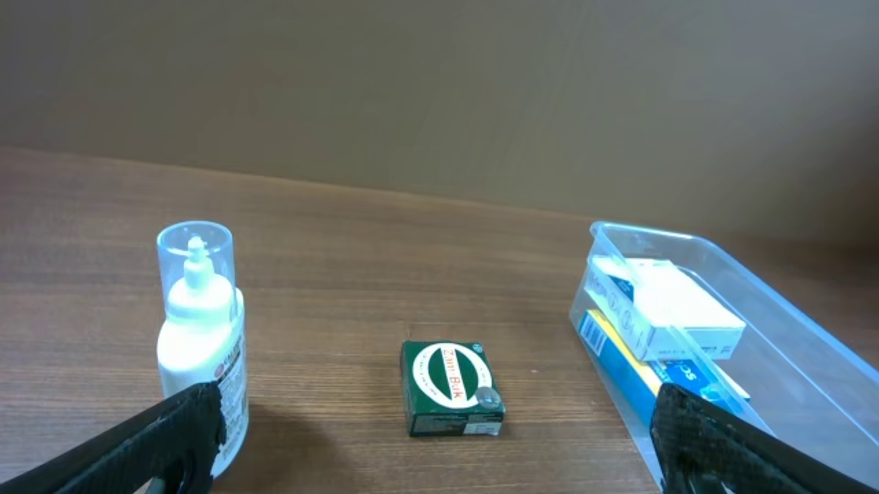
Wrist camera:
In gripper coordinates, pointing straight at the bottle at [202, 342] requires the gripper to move down.
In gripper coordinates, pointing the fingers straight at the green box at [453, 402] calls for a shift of 8 millimetres right and 144 millimetres down.
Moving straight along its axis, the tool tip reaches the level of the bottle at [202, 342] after 86 millimetres.
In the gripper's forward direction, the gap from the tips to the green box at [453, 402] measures 144 millimetres.
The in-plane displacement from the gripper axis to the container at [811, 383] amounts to 267 millimetres right and 156 millimetres down.
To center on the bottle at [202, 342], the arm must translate left.
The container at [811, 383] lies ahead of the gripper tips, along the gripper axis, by 174 millimetres.
